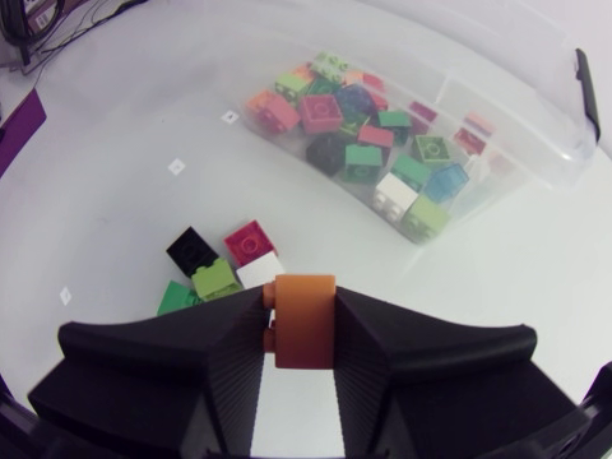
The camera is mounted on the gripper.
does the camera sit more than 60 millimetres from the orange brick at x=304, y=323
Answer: Yes
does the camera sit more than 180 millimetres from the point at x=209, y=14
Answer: Yes
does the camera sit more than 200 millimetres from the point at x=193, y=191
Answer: Yes
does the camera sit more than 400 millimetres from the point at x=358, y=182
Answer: No
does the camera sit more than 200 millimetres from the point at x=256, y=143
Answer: Yes
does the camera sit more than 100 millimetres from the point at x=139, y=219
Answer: Yes
